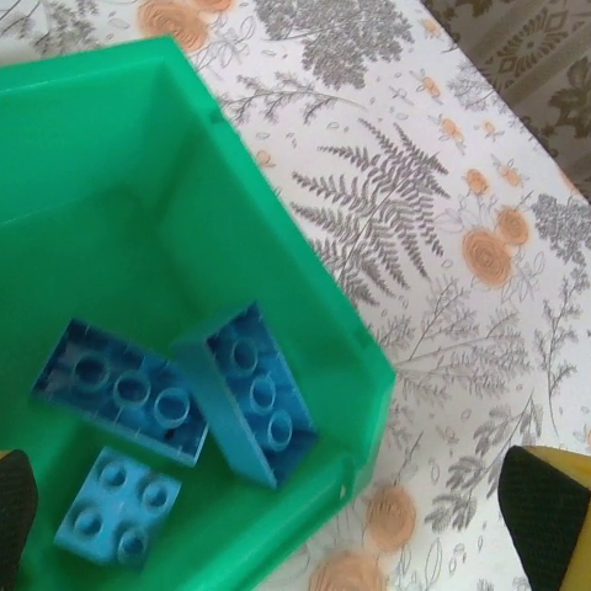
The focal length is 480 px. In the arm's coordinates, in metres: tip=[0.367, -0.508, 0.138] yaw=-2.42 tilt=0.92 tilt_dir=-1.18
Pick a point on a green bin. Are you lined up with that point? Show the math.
Green bin: pixel (6, 160)
Spot straight below the gripper: (167, 485)
Offset right in the picture ~ -0.067 m
Offset up in the picture ~ 0.102 m
Picture right, in the arm's axes = (cos(yaw), sin(yaw)) = (cos(-2.42), sin(-2.42)) = (-0.751, -0.661)
Picture up, in the arm's axes = (-sin(yaw), cos(yaw)) = (0.661, -0.751)
Move = offset right * picture right + offset up * picture up = -0.067 * (-0.751, -0.661) + 0.102 * (0.661, -0.751) = (0.118, -0.032) m
Target = tip + move = (0.367, -0.508) + (0.118, -0.032) = (0.485, -0.540) m
Distance to move = sqrt(0.118**2 + (-0.032)**2) = 0.122 m
Lined up (within 0.02 m)? 0.122 >= 0.02, so no
